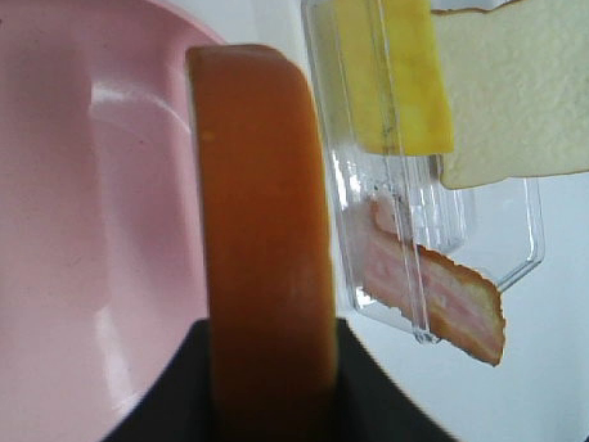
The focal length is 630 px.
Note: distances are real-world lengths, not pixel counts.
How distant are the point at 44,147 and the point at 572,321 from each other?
1.663 ft

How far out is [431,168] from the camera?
1.329ft

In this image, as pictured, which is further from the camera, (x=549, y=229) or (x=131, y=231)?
(x=549, y=229)

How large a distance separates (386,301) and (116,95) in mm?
179

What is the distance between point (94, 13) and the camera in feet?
0.723

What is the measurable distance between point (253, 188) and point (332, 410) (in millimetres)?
34

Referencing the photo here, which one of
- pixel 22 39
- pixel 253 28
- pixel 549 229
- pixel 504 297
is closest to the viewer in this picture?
pixel 22 39

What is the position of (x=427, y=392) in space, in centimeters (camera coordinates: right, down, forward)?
(8.6, 11.2, 42.5)

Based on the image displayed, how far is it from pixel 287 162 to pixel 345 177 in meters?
0.254

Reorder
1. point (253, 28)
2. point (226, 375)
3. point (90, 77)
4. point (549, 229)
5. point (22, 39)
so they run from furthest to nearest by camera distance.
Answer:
point (549, 229), point (253, 28), point (90, 77), point (22, 39), point (226, 375)

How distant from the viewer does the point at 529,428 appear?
0.537 m

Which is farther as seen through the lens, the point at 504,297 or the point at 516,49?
the point at 504,297

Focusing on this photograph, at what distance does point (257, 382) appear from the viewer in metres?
0.087

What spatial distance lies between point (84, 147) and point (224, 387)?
6.77 inches

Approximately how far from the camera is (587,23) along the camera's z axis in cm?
34.3

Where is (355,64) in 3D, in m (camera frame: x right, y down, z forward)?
(0.030, -0.076, 0.307)

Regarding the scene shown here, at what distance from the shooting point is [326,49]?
32.1 centimetres

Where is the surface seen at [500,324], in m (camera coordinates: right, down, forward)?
(0.088, 0.044, 0.281)

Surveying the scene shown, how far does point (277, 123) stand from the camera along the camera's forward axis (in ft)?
0.295

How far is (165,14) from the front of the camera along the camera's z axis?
0.228 meters

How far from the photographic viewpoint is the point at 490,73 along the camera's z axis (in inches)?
14.44
